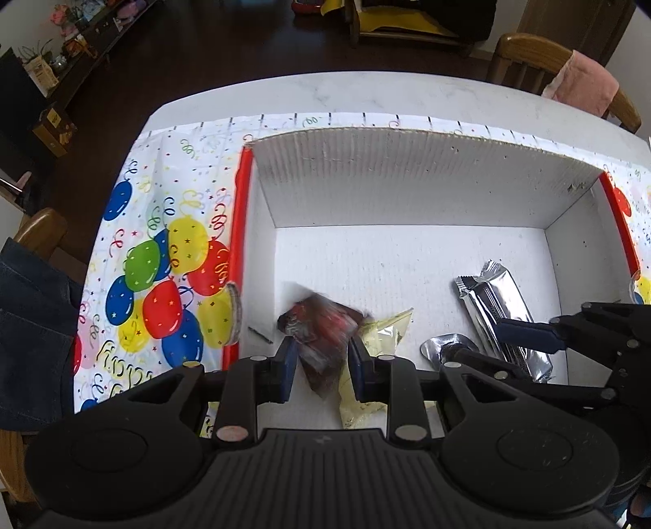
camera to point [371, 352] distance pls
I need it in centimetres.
18.9
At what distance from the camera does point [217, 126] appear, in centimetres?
31.6
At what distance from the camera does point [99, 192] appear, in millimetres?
1212
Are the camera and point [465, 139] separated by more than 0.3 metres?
nope
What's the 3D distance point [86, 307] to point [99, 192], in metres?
1.382
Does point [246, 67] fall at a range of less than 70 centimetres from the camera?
nope
